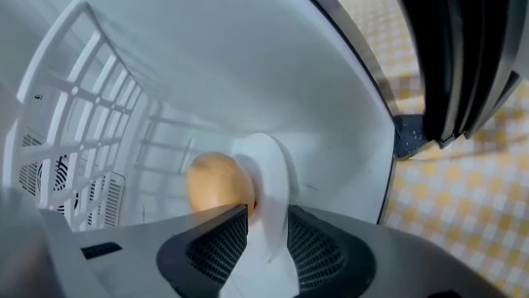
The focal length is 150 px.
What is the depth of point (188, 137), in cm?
19.1
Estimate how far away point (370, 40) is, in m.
0.167
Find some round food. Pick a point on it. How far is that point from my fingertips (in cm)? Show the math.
Where the fingertips would meet: at (255, 204), depth ≈ 10.7 cm
Round food: at (216, 183), depth ≈ 10.3 cm
Ahead = object depth - fingertip depth = 10.3 - 10.7 = -0.4 cm
Right of the fingertips ≈ -2.9 cm
Down from the fingertips ≈ -1.8 cm
Total distance = √(ahead² + right² + down²) = √((-0.4)² + (-2.9)² + (-1.8)²) = 3.4 cm
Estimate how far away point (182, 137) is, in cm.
18.7
